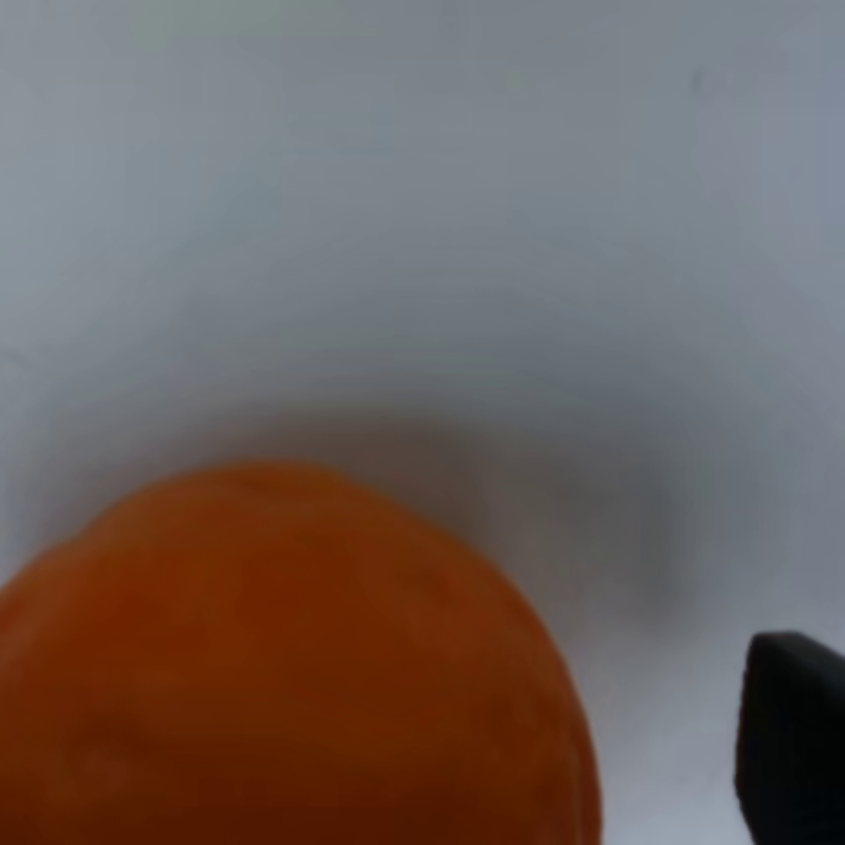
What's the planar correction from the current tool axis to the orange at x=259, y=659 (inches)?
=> left 0.3 inches, then up 0.7 inches
